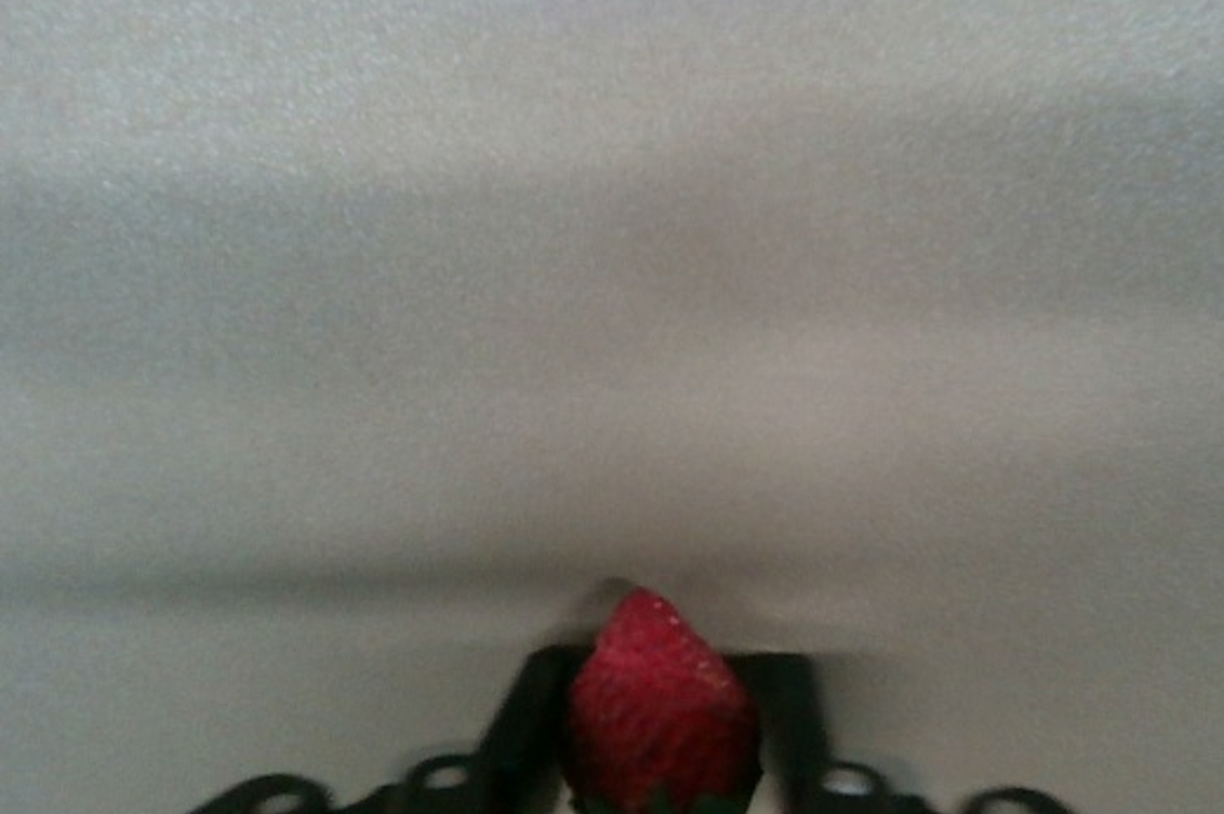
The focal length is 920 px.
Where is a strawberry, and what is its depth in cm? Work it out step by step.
Location: (662, 718)
Edge pixels: (578, 811), (729, 666)
Size in the image = sqrt((729 - 578)^2 + (811 - 666)^2) = 209 px
Actual size: about 3.1 cm
Depth = focal length * actual size / size in the image = 920 * 3.1 / 209 = 13.6 cm
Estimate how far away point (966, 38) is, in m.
0.12
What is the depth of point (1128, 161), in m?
0.13
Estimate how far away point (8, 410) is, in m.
0.14
